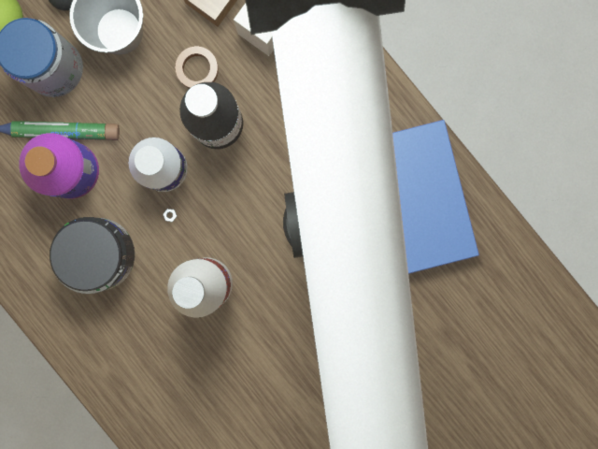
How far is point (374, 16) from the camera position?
546 millimetres

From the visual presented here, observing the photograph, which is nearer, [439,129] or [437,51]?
[439,129]

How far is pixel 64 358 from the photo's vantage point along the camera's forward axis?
1.37 m

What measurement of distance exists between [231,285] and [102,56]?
30.5cm

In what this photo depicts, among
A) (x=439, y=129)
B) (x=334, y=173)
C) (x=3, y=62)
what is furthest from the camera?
(x=439, y=129)

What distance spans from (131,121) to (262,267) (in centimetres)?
22.6

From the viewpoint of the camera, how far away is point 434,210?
1.34m

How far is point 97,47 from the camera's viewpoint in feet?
4.27

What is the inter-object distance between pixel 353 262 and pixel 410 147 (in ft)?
2.59

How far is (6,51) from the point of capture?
1229mm

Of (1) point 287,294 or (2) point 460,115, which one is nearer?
(1) point 287,294

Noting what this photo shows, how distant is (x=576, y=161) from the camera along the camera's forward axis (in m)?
2.33

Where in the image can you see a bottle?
(58, 166)

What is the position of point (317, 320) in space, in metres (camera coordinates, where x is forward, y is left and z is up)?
(0.593, -0.009, -0.048)

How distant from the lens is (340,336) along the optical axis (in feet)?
1.91

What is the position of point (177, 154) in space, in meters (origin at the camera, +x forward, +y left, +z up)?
(1.280, 0.131, 0.075)

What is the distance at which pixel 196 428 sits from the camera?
137.3 centimetres

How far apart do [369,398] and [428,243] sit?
764mm
